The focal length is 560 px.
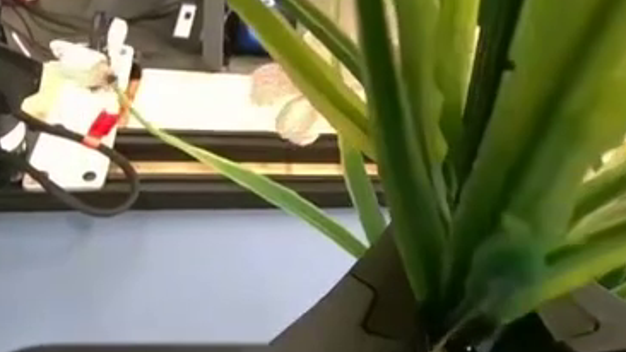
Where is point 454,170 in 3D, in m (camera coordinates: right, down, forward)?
(0.020, -0.001, 0.078)

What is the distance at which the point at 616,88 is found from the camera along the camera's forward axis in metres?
0.06

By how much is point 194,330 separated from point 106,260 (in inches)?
3.10

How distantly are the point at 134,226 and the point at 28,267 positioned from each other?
0.07 meters

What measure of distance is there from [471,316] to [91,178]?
1.234 feet

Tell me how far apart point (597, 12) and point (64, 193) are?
15.15 inches

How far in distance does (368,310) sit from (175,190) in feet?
1.21

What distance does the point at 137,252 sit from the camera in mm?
400

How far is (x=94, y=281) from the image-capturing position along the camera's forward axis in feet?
1.25

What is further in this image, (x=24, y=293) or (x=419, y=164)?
(x=24, y=293)

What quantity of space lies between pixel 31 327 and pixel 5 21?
18.1cm

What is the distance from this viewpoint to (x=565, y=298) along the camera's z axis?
6.6cm

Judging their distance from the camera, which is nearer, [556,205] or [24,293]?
[556,205]

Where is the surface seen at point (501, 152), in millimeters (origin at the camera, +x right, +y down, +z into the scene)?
(25, -3, 70)

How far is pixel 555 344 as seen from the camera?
59 millimetres

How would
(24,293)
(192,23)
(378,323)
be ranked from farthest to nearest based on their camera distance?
(192,23) > (24,293) > (378,323)

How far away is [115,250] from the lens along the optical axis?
0.40 meters

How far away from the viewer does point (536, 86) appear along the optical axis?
0.213ft

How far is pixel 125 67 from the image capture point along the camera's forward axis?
1.682 ft

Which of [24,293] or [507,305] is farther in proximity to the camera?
[24,293]

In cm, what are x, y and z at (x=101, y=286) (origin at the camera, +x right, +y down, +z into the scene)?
(-12.9, 6.8, 37.8)

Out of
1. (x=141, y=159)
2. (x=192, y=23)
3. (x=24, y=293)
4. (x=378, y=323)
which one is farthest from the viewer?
(x=192, y=23)

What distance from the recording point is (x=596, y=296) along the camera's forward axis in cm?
6.5
